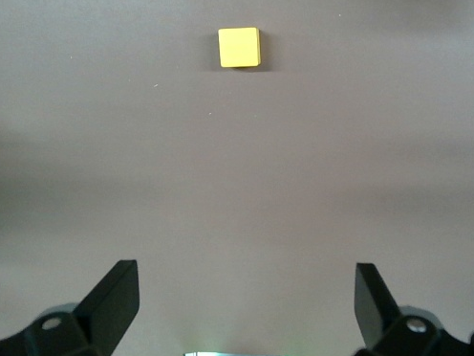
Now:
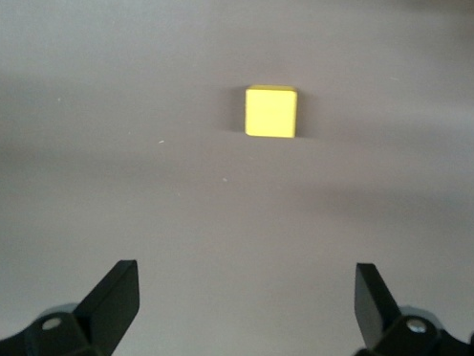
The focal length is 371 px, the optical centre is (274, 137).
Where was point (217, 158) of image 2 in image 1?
[202, 95]
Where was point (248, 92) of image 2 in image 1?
[220, 31]
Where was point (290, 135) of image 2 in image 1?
[257, 62]
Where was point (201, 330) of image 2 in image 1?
[202, 248]
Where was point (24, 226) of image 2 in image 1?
[50, 168]
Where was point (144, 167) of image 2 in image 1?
[144, 108]
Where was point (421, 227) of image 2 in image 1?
[377, 140]
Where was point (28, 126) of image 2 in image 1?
[48, 82]
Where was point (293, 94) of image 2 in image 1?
[256, 29]
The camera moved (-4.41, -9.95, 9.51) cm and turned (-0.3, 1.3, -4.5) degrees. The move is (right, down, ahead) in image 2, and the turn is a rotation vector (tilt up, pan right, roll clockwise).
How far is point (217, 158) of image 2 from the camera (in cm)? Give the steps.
Same point in image 1: (202, 95)
Lens distortion: small
With the camera's turn undone = (202, 95) rotated by (0.3, -1.3, 4.5) degrees = (197, 87)
Shift in y = 87 - 158 = -71 px
Pixels from centre = 87 - 137 = -50 px
Depth = (focal length * move down - pixels from centre * move ahead) / shift = (371 * (-9.95) - (-50) * 9.51) / (-71) = (-3691.45 - (-475.5)) / (-71) = -3215.95 / (-71) = 45.3 cm
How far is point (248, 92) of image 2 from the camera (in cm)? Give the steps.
Same point in image 1: (220, 31)
Lens distortion: small
With the camera's turn undone = (220, 31) rotated by (0.3, -1.3, 4.5) degrees = (220, 24)
Shift in y = 24 - 92 = -68 px
Pixels from centre = 24 - 137 = -113 px
Depth = (focal length * move down - pixels from centre * move ahead) / shift = (371 * (-9.95) - (-113) * 9.51) / (-68) = (-3691.45 - (-1074.63)) / (-68) = -2616.82 / (-68) = 38.5 cm
